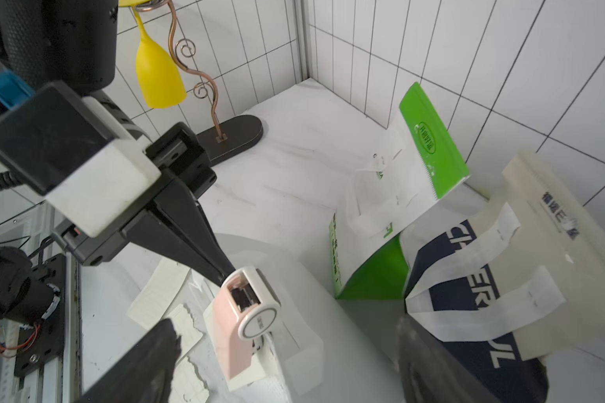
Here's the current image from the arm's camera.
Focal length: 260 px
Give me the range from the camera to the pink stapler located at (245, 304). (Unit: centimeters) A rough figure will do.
14 centimeters
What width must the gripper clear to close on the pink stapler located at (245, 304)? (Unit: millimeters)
31 millimeters
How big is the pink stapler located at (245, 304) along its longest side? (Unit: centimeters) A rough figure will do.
6 centimeters
